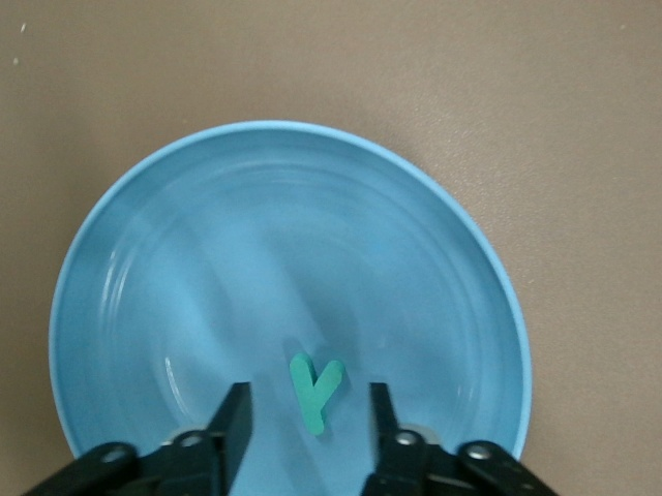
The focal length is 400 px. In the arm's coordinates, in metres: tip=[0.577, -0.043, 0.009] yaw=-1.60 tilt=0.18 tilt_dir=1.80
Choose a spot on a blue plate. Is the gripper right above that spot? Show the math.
Blue plate: at (259, 243)
Spot straight below the gripper: (314, 393)
Gap right in the picture ≈ -0.023 m
Gap up in the picture ≈ 0.065 m
Picture right, in the arm's axes = (cos(yaw), sin(yaw)) = (cos(-1.60), sin(-1.60)) = (-0.029, -1.000)
Picture up, in the arm's axes = (-sin(yaw), cos(yaw)) = (1.000, -0.029)
Move = gap right × picture right + gap up × picture up = -0.023 × (-0.029, -1.000) + 0.065 × (1.000, -0.029) = (0.066, 0.021) m
New position = tip + move = (0.577, -0.043) + (0.066, 0.021) = (0.643, -0.022) m
Length of the move = √(0.066² + 0.021²) = 0.069 m
Lined up (within 0.02 m)? 0.069 ≥ 0.02, so no
